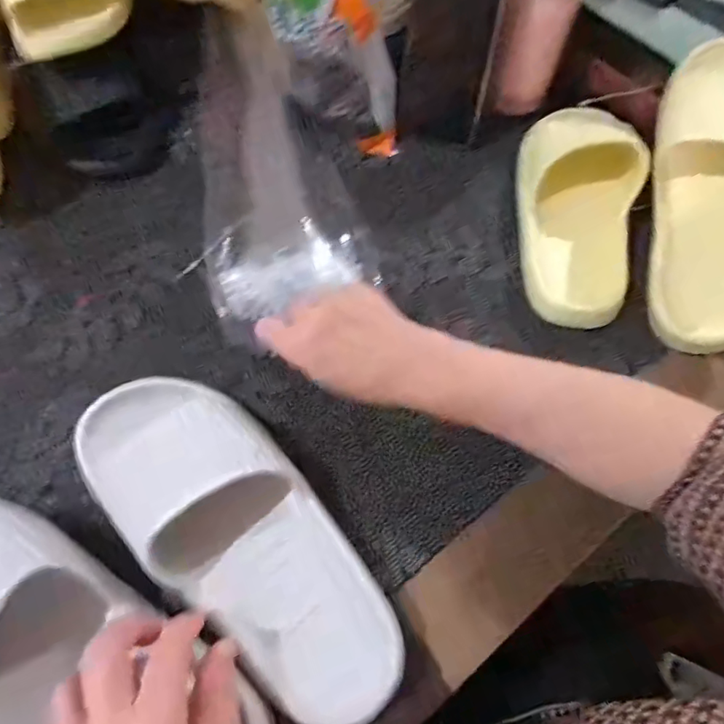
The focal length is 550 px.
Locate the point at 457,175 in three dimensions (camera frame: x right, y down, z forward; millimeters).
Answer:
(94, -181, 536)

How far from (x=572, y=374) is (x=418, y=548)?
15.6 centimetres

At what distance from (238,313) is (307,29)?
0.828 feet

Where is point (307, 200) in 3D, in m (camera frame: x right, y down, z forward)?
(-0.048, -0.144, 0.497)

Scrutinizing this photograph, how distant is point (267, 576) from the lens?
33.1 centimetres

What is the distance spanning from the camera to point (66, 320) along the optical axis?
17.81 inches

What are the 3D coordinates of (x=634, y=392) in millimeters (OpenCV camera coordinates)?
(177, 20, 350)

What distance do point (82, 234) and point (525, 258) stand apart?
38.5 cm

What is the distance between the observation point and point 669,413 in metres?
0.340

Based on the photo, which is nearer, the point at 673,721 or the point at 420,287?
the point at 673,721

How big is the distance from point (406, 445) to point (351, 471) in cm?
4.5

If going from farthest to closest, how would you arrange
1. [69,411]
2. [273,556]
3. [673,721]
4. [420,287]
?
[420,287] > [69,411] > [273,556] > [673,721]

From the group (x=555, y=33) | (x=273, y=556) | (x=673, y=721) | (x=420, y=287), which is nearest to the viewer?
(x=673, y=721)

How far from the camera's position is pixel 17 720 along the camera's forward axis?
0.944ft

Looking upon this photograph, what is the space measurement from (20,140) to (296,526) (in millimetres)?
463

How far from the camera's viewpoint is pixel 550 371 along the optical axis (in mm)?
365

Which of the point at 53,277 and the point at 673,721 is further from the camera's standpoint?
the point at 53,277

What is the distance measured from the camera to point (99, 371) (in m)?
0.432

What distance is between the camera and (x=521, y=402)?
36.9 centimetres

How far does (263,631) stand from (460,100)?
0.493 meters

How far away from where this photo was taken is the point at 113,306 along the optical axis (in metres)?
0.457

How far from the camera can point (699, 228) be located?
42.0 centimetres
